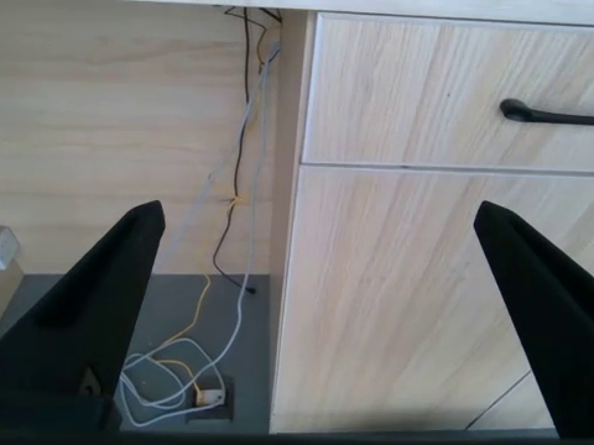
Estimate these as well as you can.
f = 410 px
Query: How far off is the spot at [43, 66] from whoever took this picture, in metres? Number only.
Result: 0.796
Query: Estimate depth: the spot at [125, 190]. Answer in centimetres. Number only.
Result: 100.7
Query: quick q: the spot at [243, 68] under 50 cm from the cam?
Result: No
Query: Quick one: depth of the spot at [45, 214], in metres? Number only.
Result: 1.056
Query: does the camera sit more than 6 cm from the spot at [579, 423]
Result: Yes
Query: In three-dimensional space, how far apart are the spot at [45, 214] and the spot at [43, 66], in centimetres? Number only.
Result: 40.9
